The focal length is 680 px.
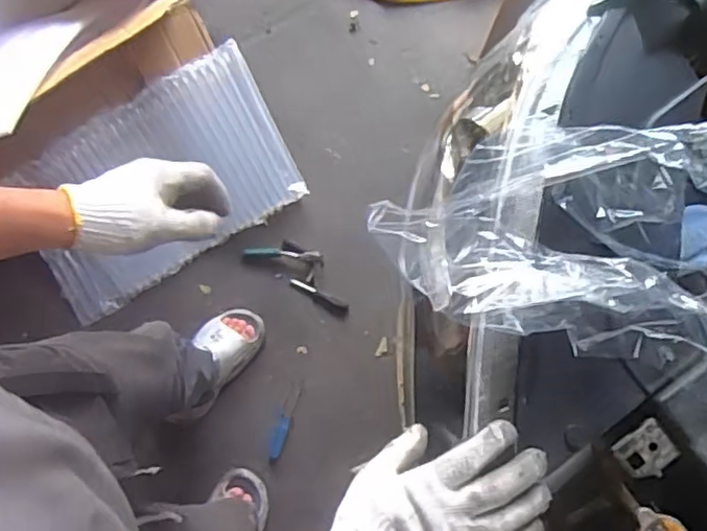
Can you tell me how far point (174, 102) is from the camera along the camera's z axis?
1569 mm

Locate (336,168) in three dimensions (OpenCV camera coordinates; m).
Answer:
(-0.043, -0.246, 1.725)

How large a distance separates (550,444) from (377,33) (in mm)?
1498

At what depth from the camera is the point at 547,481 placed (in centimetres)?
56.6

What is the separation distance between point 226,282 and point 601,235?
118.2 cm

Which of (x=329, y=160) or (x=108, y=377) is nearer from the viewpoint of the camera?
(x=108, y=377)

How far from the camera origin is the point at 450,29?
5.933 ft

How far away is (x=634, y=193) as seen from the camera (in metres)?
0.596

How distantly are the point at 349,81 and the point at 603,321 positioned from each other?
4.552 ft

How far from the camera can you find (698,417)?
22.87 inches

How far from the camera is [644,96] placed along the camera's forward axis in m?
0.637

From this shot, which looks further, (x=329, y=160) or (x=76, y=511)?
(x=329, y=160)

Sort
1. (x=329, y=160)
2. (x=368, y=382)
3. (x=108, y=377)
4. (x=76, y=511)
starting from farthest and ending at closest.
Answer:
(x=329, y=160) > (x=368, y=382) > (x=108, y=377) > (x=76, y=511)

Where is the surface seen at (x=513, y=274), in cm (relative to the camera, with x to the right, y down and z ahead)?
(13.3, 0.7, 56.4)

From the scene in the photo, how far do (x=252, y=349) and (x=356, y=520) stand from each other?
1.044 m

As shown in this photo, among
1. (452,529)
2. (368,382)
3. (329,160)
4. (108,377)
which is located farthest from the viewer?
(329,160)

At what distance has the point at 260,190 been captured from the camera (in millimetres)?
1627

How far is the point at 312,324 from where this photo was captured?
1.614m

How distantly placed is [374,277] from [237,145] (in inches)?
17.73

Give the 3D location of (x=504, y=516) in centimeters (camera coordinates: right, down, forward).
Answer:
(12.0, 19.9, 53.5)

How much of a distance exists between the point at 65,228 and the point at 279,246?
1.069m

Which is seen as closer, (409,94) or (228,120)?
(228,120)

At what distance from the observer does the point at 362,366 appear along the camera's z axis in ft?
5.187
